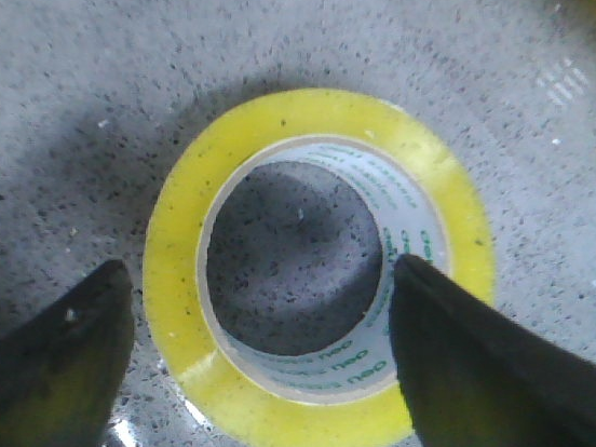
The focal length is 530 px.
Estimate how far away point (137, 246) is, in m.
0.196
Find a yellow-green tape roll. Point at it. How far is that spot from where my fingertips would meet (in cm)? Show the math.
Where the fingertips would meet: at (259, 320), depth ≈ 11.6 cm
Yellow-green tape roll: at (333, 398), depth ≈ 15.7 cm
Ahead = object depth - fingertip depth = 15.7 - 11.6 = 4.1 cm
Right of the fingertips ≈ 2.2 cm
Down from the fingertips ≈ 3.4 cm
Distance = sqrt(ahead^2 + right^2 + down^2) = sqrt(4.1^2 + 2.2^2 + 3.4^2) = 5.8 cm
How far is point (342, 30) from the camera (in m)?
0.220
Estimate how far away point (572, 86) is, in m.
0.238
